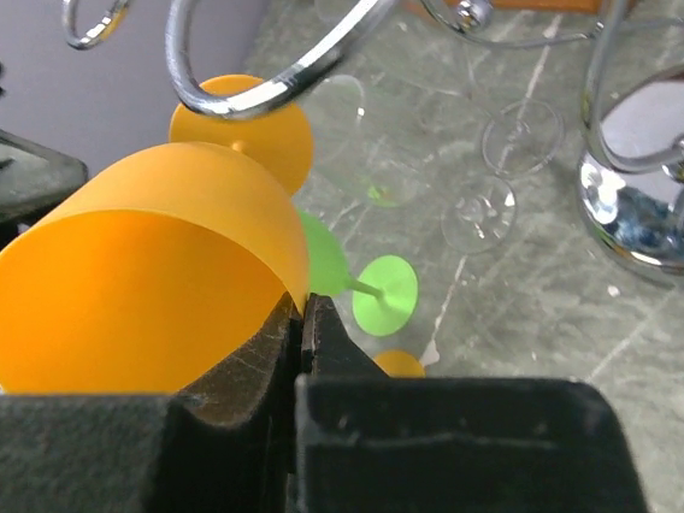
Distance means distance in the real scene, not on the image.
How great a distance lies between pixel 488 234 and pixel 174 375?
31.9 centimetres

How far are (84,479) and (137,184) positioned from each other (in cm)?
10.4

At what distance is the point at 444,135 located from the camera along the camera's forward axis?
480mm

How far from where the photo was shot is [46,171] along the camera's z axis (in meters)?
0.211

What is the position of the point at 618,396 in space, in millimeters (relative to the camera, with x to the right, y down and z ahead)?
(170, 86, 326)

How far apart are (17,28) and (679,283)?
0.737 m

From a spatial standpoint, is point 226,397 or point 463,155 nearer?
point 226,397

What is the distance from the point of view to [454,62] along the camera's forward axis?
498mm

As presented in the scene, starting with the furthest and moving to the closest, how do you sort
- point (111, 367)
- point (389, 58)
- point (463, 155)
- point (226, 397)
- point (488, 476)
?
point (389, 58) → point (463, 155) → point (111, 367) → point (226, 397) → point (488, 476)

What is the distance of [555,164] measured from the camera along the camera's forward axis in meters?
0.398

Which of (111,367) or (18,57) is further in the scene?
(18,57)

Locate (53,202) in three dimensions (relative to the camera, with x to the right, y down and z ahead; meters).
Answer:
(-0.119, -0.022, 0.212)

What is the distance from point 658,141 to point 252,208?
1.014 feet

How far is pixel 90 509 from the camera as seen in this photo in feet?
0.096

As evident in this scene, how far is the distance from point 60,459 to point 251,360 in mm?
64

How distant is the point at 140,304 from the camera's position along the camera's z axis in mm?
152

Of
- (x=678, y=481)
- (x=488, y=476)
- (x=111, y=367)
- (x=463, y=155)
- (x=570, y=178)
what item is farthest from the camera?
(x=463, y=155)

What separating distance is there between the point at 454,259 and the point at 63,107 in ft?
1.827

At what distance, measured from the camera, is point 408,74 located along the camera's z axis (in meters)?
0.536

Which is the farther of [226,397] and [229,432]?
[226,397]

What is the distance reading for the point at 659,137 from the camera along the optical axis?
0.334 m

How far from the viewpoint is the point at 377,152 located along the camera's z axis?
1.046ft

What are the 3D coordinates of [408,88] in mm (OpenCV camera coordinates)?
(68, -171, 529)
